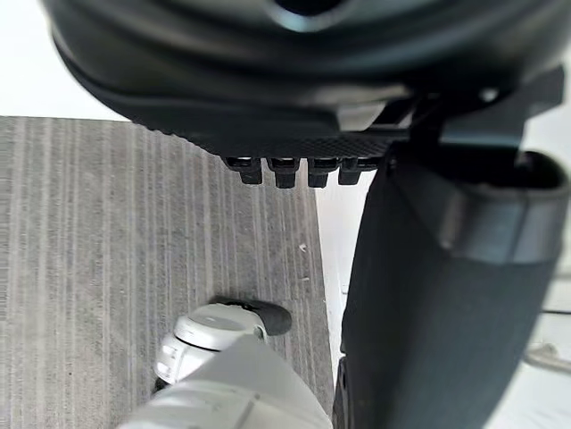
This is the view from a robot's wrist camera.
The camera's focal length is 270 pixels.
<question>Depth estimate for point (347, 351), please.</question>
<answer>0.080 m.</answer>
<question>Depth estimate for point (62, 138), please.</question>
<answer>0.576 m.</answer>
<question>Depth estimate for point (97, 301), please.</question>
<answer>0.547 m.</answer>
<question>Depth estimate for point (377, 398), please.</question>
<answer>0.065 m.</answer>
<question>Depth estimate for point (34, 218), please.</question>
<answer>0.541 m.</answer>
